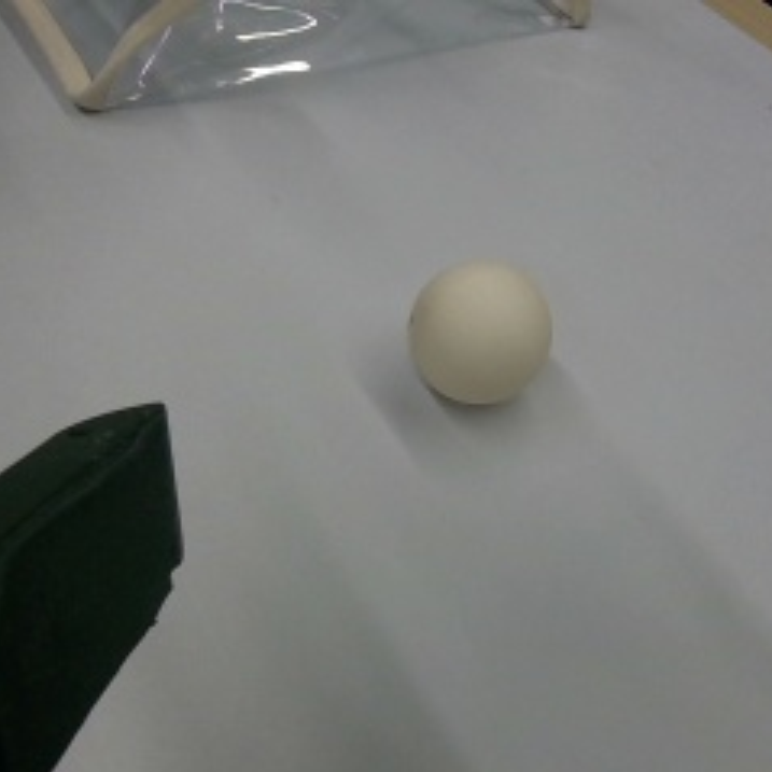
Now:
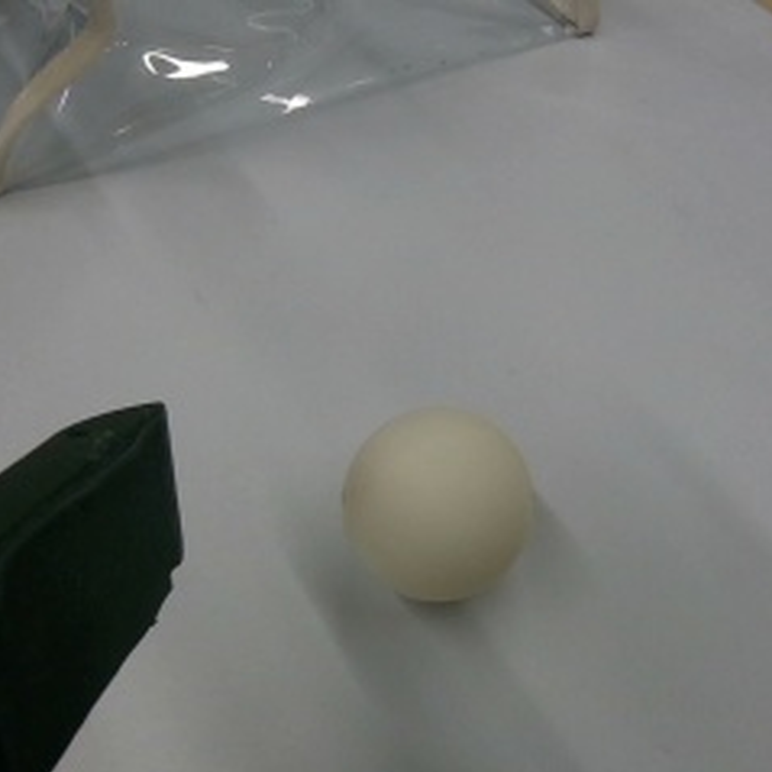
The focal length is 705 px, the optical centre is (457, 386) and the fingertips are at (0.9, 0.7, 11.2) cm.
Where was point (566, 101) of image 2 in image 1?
[563, 77]
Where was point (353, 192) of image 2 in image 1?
[394, 131]
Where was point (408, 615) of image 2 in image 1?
[444, 416]
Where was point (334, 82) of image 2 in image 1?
[374, 46]
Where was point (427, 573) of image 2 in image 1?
[467, 374]
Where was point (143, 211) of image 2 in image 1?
[221, 134]
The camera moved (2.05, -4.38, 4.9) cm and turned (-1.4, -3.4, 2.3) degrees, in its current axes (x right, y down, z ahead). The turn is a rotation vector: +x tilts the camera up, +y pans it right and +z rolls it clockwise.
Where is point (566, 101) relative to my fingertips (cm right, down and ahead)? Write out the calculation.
Same point in image 1: (563, 77)
Lens distortion: small
Corrected for the turn = (563, 77) rotated by (1.4, 3.4, -2.3) degrees = (594, 48)
Disparity in y = 48 − 101 = -53 px
Pixels from centre = 48 − 386 = -338 px
Depth = (focal length × move down − pixels from centre × move ahead) ÷ disparity = (705 × (-4.38) − (-338) × 4.9) ÷ (-53) = (-3087.9 − (-1656.2)) ÷ (-53) = -1431.7 ÷ (-53) = 27.0 cm
Right of the camera = (x − centre x) × depth ÷ focal length = (566 − 457) × 27.0 ÷ 705 = 4.2 cm
Down from the camera = (y − centre y) × depth ÷ focal length = (101 − 386) × 27.0 ÷ 705 = -10.9 cm
From the fingertips = (right, down, depth) − fingertips = (4.2, -10.9, 27.0) − (0.9, 0.7, 11.2) = (3.3, -11.6, 15.8) cm
Is that point where the fingertips would close? no
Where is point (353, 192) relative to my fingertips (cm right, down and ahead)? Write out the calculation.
Same point in image 1: (394, 131)
Lens distortion: small
Corrected for the turn = (394, 131) rotated by (1.4, 3.4, -2.3) degrees = (425, 114)
Disparity in y = 114 − 192 = -78 px
Pixels from centre = 114 − 386 = -272 px
Depth = (focal length × move down − pixels from centre × move ahead) ÷ disparity = (705 × (-4.38) − (-272) × 4.9) ÷ (-78) = (-3087.9 − (-1332.8)) ÷ (-78) = -1755.1 ÷ (-78) = 22.5 cm
Right of the camera = (x − centre x) × depth ÷ focal length = (353 − 457) × 22.5 ÷ 705 = -3.3 cm
Down from the camera = (y − centre y) × depth ÷ focal length = (192 − 386) × 22.5 ÷ 705 = -6.2 cm
From the fingertips = (right, down, depth) − fingertips = (-3.3, -6.2, 22.5) − (0.9, 0.7, 11.2) = (-4.2, -6.9, 11.3) cm
Is that point where the fingertips would close? no
